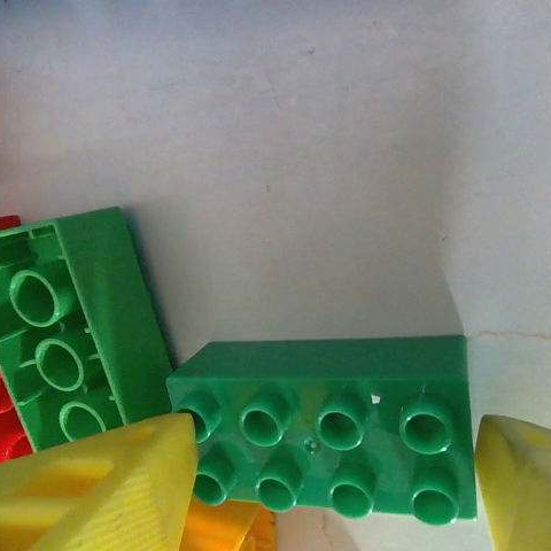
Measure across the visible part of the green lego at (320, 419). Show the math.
Real span: about 3.6 cm
Edges: (318, 341), (323, 506)
Span in pixels = sqrt((323 - 318)^2 + (506 - 341)^2) = 165 px
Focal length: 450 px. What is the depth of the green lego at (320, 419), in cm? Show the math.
Depth = focal length * real span / span in pixels = 450 * 3.6 / 165 = 9.8 cm
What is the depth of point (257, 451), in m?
0.100
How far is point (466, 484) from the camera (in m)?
0.090
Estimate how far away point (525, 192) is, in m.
0.086
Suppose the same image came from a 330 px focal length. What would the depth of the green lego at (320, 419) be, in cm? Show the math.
Depth = focal length * real span / span in pixels = 330 * 3.6 / 165 = 7.2 cm
